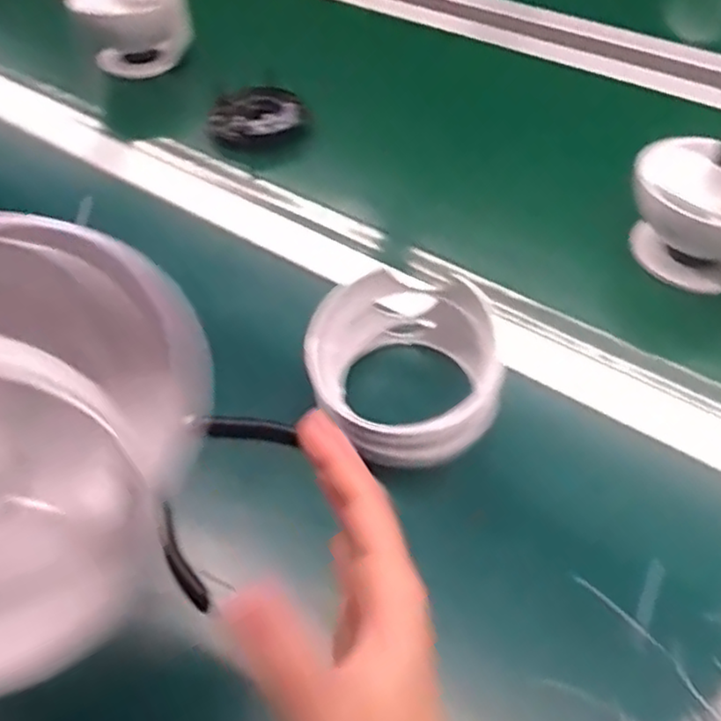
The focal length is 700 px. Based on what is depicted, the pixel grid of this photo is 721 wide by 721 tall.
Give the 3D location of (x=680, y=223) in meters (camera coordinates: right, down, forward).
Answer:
(0.235, -0.101, 0.501)

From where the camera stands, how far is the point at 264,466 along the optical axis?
46.8 cm

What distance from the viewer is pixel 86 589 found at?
0.24 metres

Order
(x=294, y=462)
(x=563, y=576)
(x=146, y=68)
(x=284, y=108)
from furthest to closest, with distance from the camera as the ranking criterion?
(x=146, y=68) → (x=284, y=108) → (x=294, y=462) → (x=563, y=576)

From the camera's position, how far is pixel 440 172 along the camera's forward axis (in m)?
0.93

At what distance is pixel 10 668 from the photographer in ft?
0.75

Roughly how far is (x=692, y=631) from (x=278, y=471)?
256mm

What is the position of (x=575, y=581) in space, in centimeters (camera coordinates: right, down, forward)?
(12.1, 12.3, 40.4)

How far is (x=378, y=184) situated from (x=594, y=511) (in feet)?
2.02

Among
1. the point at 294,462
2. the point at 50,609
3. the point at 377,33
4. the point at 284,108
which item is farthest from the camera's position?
the point at 377,33

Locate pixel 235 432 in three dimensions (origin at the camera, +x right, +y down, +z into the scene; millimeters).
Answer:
(-81, 46, 462)

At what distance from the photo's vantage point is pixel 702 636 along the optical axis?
1.256ft

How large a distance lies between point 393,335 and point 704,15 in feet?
3.01

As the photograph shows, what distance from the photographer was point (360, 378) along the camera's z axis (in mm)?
503

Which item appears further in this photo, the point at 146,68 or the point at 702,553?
the point at 146,68

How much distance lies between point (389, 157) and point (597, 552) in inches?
25.40

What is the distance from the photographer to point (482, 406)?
41.5cm

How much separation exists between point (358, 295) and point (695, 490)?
0.803ft

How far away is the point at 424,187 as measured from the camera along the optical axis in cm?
93.4

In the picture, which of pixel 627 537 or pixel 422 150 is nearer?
pixel 627 537

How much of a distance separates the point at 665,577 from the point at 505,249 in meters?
0.63

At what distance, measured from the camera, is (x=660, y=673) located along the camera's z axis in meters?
0.37

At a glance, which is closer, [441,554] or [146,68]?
[441,554]
